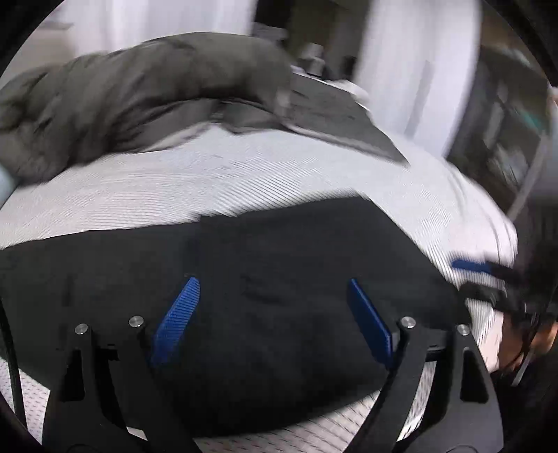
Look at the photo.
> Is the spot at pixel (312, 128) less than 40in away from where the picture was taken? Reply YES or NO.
YES
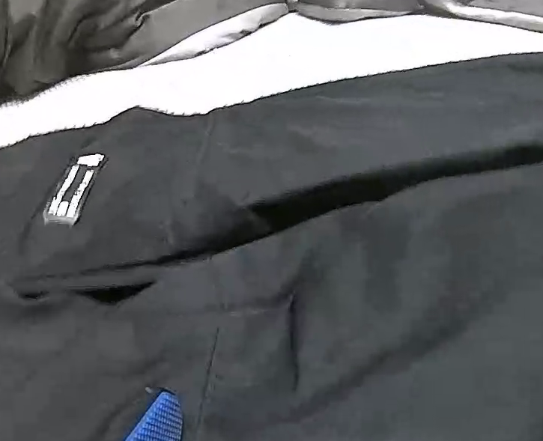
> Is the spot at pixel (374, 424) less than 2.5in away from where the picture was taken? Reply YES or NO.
NO
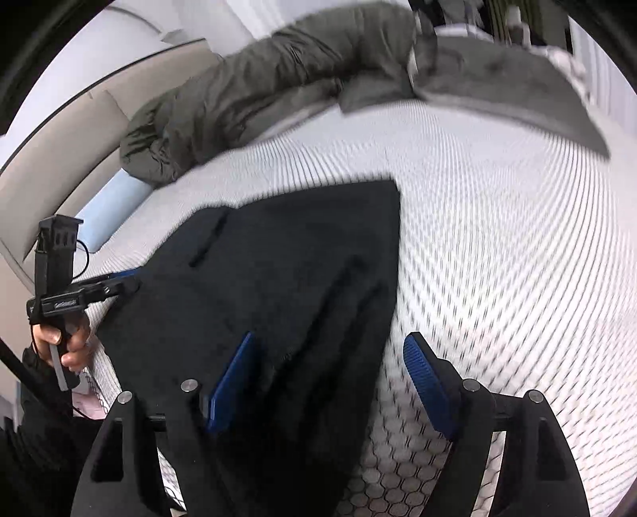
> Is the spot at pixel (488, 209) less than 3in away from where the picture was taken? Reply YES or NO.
NO
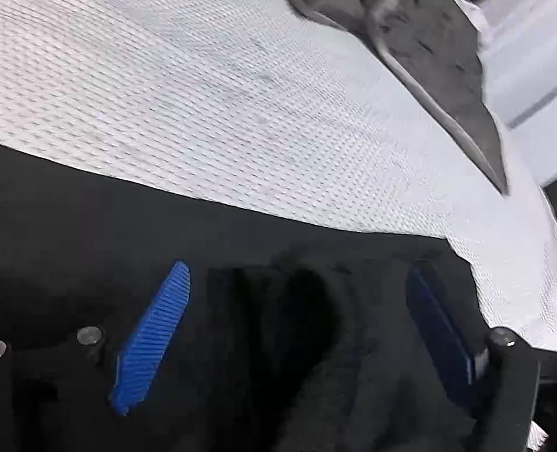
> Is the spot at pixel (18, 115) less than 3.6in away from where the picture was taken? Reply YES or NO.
NO
